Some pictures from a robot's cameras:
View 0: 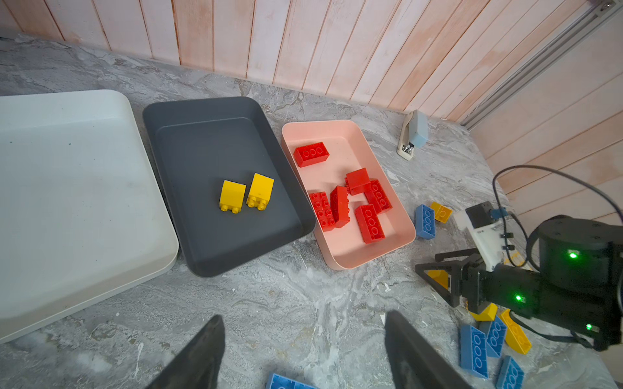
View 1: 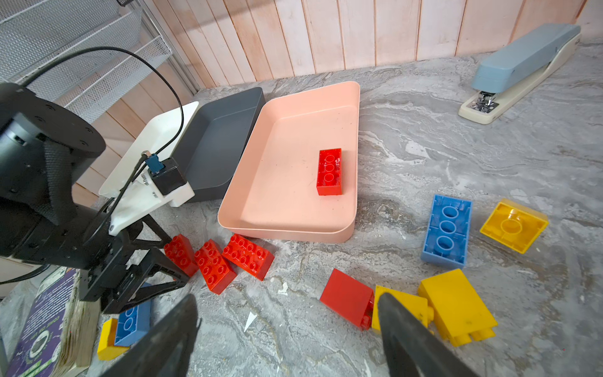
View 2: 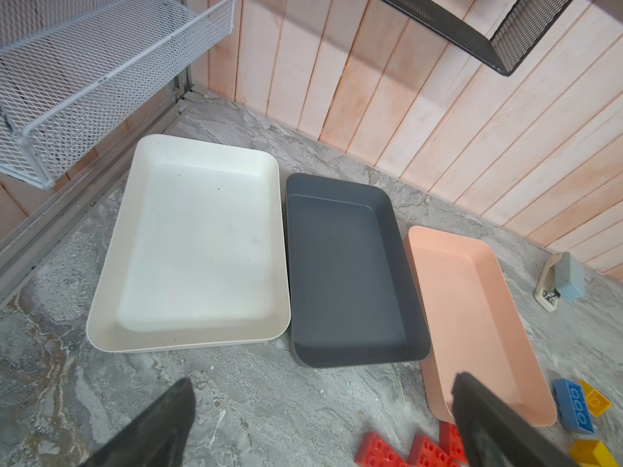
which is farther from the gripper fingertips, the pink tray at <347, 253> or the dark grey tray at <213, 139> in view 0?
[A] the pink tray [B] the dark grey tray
B

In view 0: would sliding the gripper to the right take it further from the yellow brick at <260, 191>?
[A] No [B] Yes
B

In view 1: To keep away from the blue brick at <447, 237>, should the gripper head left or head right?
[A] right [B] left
B

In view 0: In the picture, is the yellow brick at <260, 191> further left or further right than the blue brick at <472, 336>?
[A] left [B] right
A

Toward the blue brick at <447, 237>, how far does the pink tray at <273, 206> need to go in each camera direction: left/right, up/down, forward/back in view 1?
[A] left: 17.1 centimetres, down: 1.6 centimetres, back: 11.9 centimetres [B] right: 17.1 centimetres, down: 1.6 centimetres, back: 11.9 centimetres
B

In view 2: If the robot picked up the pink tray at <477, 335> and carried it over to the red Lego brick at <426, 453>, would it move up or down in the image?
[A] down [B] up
A

